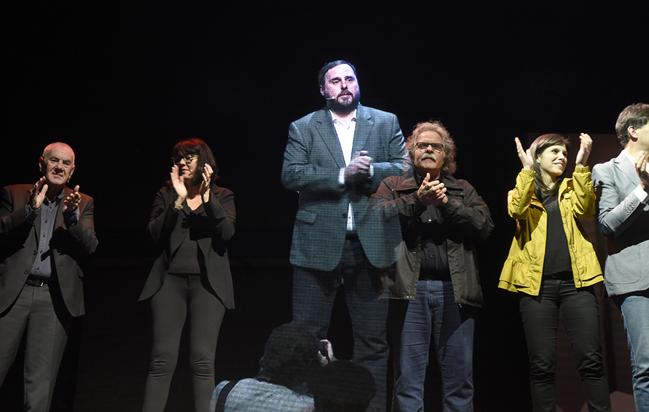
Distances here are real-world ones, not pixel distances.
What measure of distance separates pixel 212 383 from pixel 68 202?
1.23m

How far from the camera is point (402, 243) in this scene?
299 cm

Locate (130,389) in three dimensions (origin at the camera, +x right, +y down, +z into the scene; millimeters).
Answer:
(-990, 936, 3072)

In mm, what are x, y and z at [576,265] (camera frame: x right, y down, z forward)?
(1209, 286, 2841)

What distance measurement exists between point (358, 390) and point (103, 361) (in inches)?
53.1

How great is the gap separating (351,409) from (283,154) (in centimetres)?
139

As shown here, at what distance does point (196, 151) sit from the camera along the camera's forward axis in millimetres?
3316

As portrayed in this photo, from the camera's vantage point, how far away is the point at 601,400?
2.71m

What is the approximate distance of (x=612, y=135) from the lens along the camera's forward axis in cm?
320

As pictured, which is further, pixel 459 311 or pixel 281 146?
pixel 281 146

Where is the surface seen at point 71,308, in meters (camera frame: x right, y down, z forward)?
(-1.33, 0.54, 3.17)

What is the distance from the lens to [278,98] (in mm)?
3404

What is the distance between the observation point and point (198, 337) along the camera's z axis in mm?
2990

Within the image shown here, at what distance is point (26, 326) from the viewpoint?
10.3 ft

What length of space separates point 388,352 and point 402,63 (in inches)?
63.9

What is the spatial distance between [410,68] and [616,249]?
147 centimetres

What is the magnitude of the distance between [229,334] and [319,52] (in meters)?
1.66

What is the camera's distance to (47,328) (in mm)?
3127

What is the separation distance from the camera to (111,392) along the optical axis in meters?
3.09
